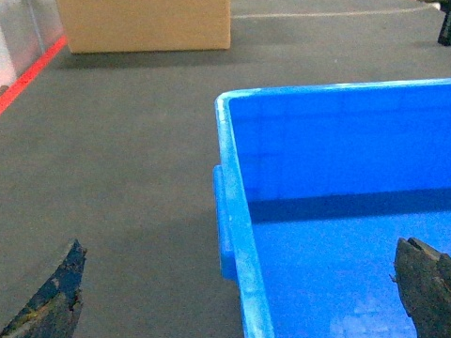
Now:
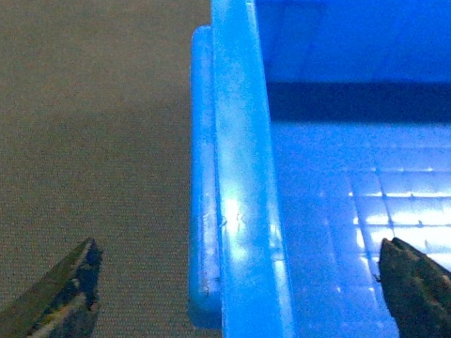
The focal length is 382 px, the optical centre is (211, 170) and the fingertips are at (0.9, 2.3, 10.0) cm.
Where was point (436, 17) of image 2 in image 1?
[348, 153]
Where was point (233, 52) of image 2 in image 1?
[231, 173]
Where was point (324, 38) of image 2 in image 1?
[286, 172]
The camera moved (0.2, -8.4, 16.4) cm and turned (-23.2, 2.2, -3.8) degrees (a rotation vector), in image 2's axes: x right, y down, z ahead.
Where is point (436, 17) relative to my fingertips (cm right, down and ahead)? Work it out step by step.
In image 1: (348, 153)
Lens distortion: small
Without the rotation = (348, 153) rotated by (23.2, -2.2, 3.8) degrees = (351, -3)
Shift in x = 351 - 436 = -85 px
Pixels from centre = 351 - 211 = 140 px
Depth = (focal length * move right - pixels from centre * move ahead) / shift = (382 * 0.2 - 140 * 16.4) / (-85) = (76.4 - 2296) / (-85) = -2219.6 / (-85) = 26.1 cm
Right of the camera ~ 15.5 cm
Down from the camera ~ -10.6 cm
Offset = (right, down, depth) - fingertips = (15.5, -10.6, 26.1) - (0.9, 2.3, 10.0) = (14.6, -12.9, 16.1) cm
Between the fingers? no
